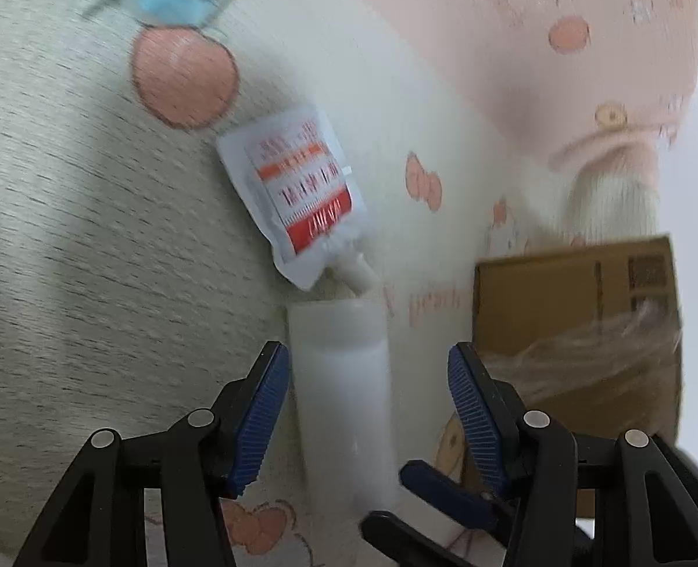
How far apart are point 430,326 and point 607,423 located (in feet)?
0.52

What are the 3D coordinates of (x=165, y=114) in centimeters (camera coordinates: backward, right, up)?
(-11.6, -7.4, 6.5)

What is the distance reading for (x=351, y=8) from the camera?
20.5 cm

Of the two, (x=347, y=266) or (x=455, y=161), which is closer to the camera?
(x=347, y=266)

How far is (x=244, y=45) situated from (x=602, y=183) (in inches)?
22.75

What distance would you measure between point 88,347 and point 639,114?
658 mm

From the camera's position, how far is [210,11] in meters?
0.12

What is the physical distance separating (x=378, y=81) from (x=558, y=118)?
32.3 cm

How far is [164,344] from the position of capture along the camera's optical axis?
117 millimetres

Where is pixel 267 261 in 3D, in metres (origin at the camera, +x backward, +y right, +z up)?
(-0.154, -0.036, 0.010)

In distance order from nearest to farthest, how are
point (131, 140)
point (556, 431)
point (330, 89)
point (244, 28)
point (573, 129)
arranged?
point (556, 431), point (131, 140), point (244, 28), point (330, 89), point (573, 129)

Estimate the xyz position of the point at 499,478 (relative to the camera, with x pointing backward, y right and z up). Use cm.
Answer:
(-6.3, 3.1, -4.2)

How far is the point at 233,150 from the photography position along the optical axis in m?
0.13

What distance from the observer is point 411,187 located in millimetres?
248

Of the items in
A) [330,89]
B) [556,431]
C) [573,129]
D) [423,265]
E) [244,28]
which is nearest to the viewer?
[556,431]

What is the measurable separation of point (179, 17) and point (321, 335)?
0.16 meters

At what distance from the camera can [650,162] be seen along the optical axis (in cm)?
41.6

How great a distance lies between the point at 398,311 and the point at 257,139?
0.446 ft

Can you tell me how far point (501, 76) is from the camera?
0.33 metres

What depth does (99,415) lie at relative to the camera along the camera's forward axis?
9.5cm

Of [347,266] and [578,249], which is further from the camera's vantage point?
[578,249]

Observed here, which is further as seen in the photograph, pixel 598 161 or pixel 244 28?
pixel 598 161

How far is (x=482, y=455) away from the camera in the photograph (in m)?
0.07
